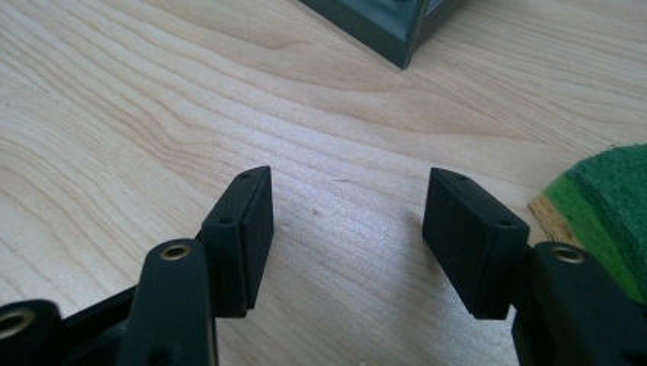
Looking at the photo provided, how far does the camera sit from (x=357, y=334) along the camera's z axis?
9.3 centimetres

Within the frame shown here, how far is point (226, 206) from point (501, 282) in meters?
0.061

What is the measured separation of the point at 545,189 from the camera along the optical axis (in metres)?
0.104

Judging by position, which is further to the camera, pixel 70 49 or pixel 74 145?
pixel 70 49

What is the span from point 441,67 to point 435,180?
0.080 meters

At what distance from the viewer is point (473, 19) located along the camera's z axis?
164 mm

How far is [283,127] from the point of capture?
0.129 meters

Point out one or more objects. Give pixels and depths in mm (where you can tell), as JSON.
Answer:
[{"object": "sponge", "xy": [606, 202], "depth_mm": 86}, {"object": "wire basket", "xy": [380, 22]}]

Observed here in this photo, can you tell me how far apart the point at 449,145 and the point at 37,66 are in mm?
180

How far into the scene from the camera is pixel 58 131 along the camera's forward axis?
12.9 centimetres

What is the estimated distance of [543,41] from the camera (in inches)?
6.14

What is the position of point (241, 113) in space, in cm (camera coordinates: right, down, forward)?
(-3.2, -2.8, 13.3)

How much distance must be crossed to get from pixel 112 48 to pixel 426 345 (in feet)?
0.580

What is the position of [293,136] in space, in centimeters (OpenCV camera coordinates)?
(-1.1, -1.8, 12.7)

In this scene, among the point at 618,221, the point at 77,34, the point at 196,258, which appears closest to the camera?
the point at 196,258

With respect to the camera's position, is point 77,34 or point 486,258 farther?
point 77,34

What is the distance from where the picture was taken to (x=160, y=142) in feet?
0.412

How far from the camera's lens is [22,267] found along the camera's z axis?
0.103 metres
